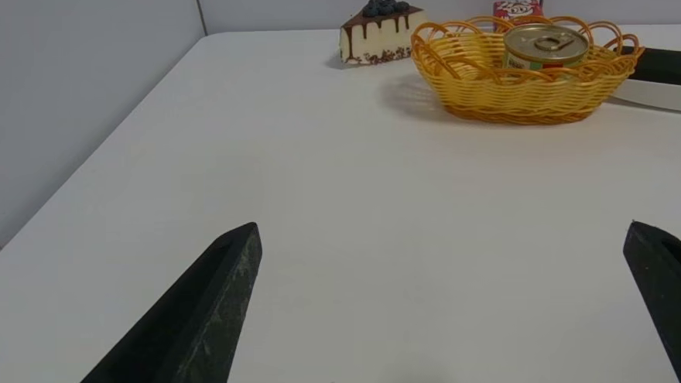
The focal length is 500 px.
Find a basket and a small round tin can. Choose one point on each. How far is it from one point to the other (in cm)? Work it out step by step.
Basket: pixel (554, 95), depth ≈ 37.0 cm
Small round tin can: pixel (541, 45), depth ≈ 38.7 cm
Gap across the image ≈ 4.5 cm
Depth gap = 38.7 - 37.0 = 1.7 cm
Total distance = sqrt(gap across the image^2 + depth gap^2) = sqrt(4.5^2 + 1.7^2) = 4.8 cm
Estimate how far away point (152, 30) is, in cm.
49.0
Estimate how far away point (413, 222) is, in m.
0.318
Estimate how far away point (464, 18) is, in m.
0.597
